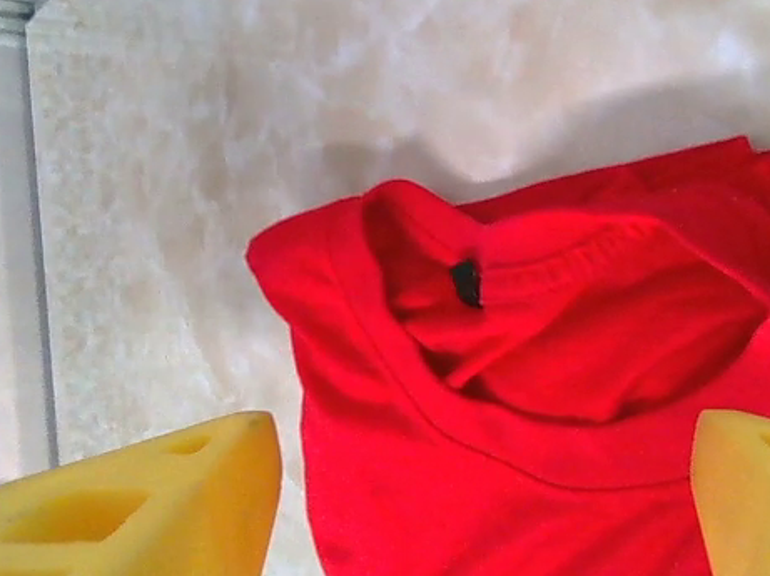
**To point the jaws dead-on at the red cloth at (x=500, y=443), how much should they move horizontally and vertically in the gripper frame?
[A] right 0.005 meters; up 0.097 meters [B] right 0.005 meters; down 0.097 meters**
[B] right 0.005 meters; down 0.097 meters

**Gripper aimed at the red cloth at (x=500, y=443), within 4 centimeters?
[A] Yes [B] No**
[B] No

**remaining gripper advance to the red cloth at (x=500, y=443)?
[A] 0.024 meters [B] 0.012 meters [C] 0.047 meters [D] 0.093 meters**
[D] 0.093 meters

